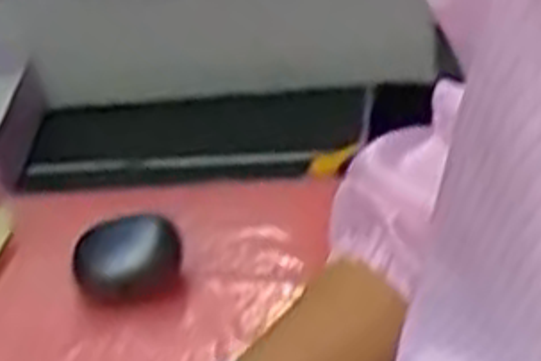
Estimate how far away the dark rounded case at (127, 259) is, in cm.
60.4
